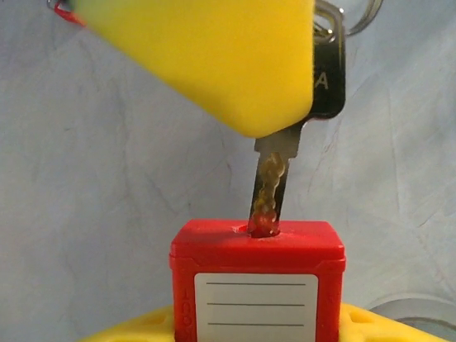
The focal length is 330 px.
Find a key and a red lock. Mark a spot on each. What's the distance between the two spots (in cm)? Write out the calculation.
Key: at (277, 148), depth ≈ 6.9 cm
Red lock: at (256, 299), depth ≈ 6.8 cm
Gap in the image plane ≈ 3.2 cm
Depth gap = 6.9 - 6.8 = 0.1 cm
Distance = √(gap in the image plane² + depth gap²) = √(3.2² + 0.1²) = 3.2 cm
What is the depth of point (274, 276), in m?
0.067
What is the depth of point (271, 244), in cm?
6.8
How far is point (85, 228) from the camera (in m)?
0.363
